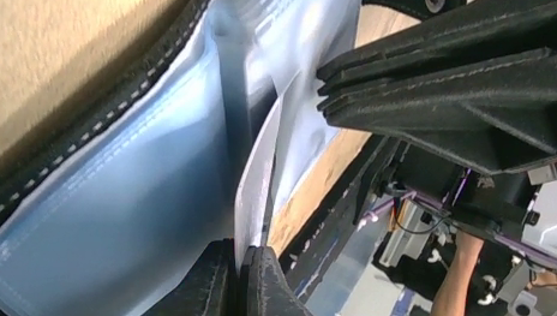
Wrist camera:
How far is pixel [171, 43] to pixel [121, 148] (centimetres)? approximately 2.2 cm
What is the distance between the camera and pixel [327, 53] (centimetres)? approximately 16.1 cm
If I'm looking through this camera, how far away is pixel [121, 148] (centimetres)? approximately 9.7 cm
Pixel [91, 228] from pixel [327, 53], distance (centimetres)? approximately 9.2 cm
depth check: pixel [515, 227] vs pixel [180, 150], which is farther pixel [515, 227]
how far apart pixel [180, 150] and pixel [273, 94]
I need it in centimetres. approximately 3.3 cm
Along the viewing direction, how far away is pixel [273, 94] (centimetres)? approximately 13.7 cm
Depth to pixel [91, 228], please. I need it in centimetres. approximately 10.0 cm
